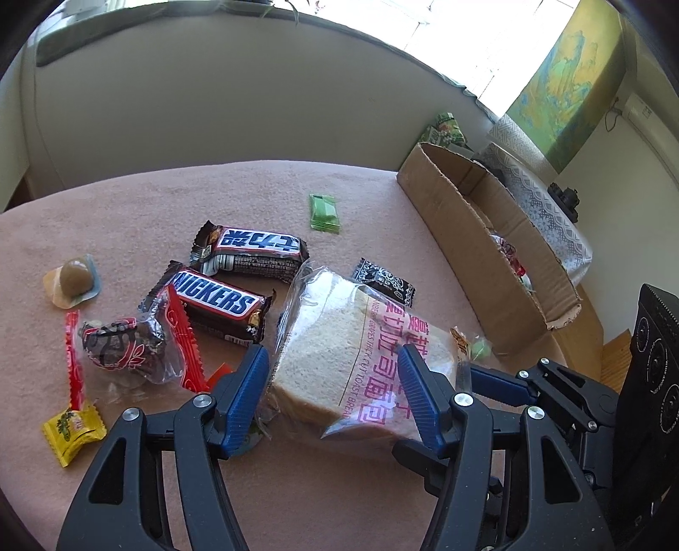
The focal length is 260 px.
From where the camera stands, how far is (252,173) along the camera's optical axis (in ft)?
0.72

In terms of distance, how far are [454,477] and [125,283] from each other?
0.18 metres

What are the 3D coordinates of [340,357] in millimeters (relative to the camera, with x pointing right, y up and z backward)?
(3, -35, -117)

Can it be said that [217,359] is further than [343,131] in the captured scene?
No

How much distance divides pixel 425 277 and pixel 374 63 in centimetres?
61.6

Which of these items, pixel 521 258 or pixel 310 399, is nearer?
pixel 310 399

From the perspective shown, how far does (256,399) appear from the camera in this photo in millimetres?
93

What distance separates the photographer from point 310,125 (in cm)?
60.0

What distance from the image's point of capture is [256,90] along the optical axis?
0.45 metres

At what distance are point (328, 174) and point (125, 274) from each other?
0.706 feet

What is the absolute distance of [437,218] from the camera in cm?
25.8

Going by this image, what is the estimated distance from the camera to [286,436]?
0.12 meters

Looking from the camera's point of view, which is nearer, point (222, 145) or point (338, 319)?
point (338, 319)

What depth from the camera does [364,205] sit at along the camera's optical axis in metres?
0.25

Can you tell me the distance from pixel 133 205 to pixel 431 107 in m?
0.87

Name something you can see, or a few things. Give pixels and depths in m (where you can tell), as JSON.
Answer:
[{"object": "yellow candy", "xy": [72, 427]}, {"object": "black packet", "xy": [386, 282], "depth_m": 0.192}, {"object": "jelly cup", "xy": [74, 277]}, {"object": "pink cloth", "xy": [212, 195], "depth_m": 0.190}, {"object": "green packet", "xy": [324, 212], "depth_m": 0.217}, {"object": "red-wrapped cake", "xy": [127, 343], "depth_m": 0.084}]

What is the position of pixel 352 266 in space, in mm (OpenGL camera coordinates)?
(14, 11, -200)

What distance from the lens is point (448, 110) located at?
70.8cm
